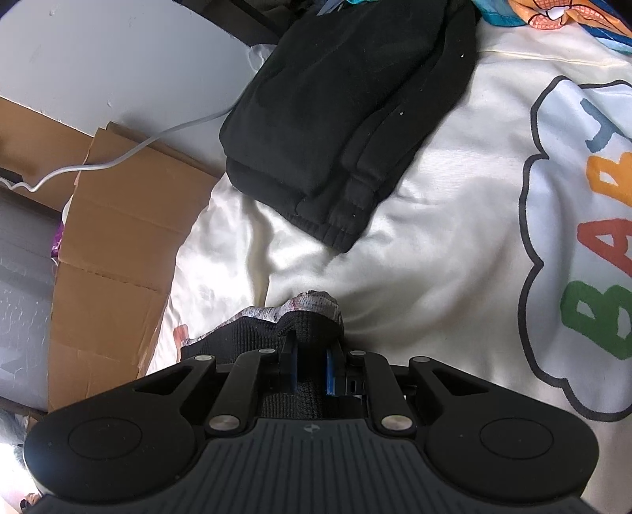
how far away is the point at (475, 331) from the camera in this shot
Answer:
Roughly 0.123 m.
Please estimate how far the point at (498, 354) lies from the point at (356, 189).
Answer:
I get 0.134 m.
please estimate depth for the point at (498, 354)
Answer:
The point at (498, 354) sits about 0.112 m away.
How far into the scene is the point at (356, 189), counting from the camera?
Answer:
0.191 m from the camera.
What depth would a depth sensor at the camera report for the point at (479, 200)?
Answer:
0.136 m.
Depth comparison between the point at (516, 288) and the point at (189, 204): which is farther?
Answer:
The point at (189, 204).
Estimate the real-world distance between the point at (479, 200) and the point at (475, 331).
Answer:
0.068 m
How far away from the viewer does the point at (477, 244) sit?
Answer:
Its depth is about 0.132 m.
